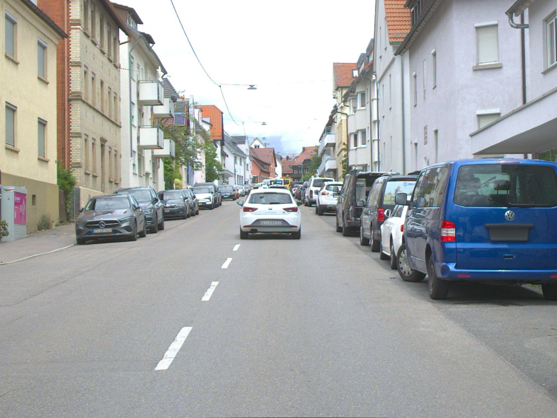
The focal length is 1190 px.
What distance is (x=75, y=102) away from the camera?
172 feet

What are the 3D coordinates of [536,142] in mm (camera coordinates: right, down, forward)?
(5739, -1478, 26498)

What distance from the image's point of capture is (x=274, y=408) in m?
8.15

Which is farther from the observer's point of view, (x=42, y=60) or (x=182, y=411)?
(x=42, y=60)

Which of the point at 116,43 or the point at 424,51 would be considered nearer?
the point at 424,51

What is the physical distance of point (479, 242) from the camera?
15.7 metres

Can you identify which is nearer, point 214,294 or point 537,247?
point 537,247

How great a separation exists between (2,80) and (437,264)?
2276cm

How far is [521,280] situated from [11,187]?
2406 centimetres

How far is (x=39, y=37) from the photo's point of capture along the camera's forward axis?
4180 cm

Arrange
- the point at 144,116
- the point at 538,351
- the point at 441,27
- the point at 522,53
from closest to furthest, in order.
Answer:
the point at 538,351 → the point at 522,53 → the point at 441,27 → the point at 144,116

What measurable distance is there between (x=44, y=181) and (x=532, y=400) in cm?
3502

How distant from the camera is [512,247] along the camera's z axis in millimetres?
15679

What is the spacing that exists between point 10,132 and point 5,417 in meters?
30.3

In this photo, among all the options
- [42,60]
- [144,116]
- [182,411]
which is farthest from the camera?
[144,116]

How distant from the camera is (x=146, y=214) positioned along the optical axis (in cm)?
3657

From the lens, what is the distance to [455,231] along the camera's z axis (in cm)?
1593

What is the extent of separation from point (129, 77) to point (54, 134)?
67.8ft

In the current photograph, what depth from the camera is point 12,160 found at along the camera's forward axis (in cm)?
3744

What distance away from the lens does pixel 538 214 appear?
1567cm

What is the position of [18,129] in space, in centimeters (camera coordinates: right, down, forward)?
(-838, -255, 3858)

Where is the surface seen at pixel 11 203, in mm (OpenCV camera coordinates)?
(-8184, -152, 36687)

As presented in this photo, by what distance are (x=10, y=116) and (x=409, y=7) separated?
29307mm
